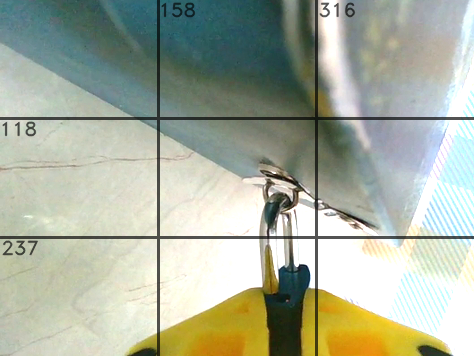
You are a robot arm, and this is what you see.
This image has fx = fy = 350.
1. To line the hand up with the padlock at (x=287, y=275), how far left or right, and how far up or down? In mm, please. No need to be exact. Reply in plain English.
1mm to the right and 11mm up in the tool frame.
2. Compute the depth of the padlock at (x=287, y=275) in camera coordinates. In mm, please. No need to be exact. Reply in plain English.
Maybe 89mm.
